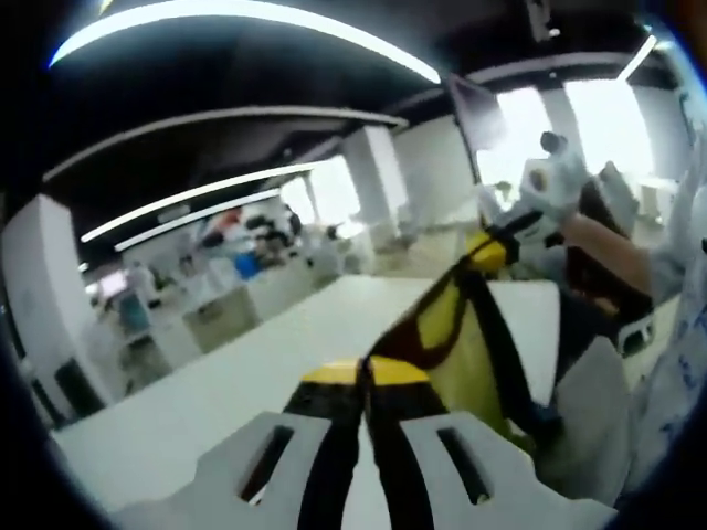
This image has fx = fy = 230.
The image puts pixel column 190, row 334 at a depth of 1.76 meters.
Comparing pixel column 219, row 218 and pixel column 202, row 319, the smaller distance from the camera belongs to pixel column 202, row 319.
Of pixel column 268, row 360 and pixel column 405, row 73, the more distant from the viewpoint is pixel column 405, row 73.
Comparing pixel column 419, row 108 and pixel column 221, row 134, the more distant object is pixel column 419, row 108.
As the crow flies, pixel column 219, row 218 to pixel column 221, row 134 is 2.89 meters.
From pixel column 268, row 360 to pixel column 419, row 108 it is 4.95 meters.
